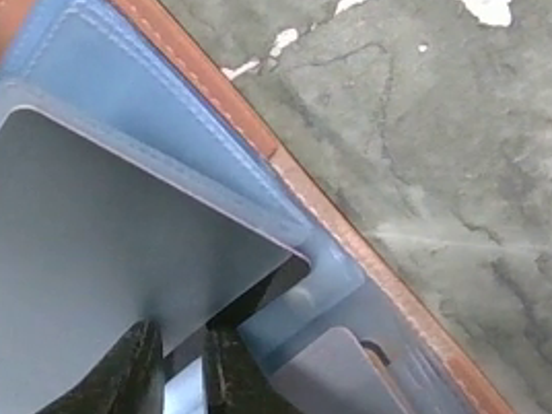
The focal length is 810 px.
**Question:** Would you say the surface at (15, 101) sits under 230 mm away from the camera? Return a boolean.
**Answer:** true

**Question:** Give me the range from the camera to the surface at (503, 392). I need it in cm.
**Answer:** roughly 12.9 cm

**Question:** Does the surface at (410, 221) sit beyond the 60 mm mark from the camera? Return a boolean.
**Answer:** true

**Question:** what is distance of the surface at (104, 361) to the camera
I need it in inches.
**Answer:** roughly 4.7 in

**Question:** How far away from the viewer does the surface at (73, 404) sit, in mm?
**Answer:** roughly 100 mm

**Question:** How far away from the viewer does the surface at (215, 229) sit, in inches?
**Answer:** roughly 5.1 in

